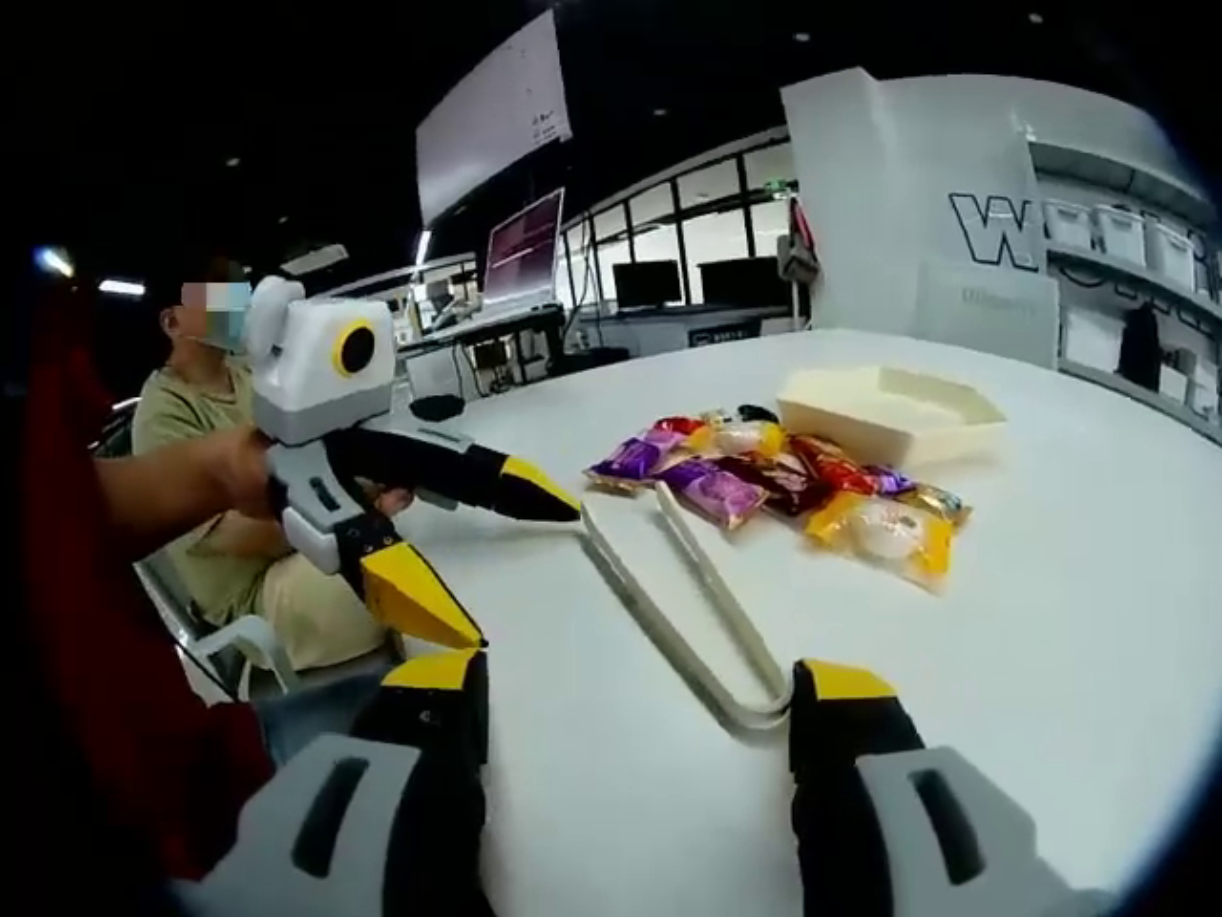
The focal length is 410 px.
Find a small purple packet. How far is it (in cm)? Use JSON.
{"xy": [722, 497], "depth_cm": 20.4}
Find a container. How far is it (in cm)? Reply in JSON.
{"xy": [902, 419], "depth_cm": 30.4}
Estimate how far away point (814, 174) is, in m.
1.934
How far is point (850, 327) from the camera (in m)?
2.235
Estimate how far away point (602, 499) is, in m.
0.251
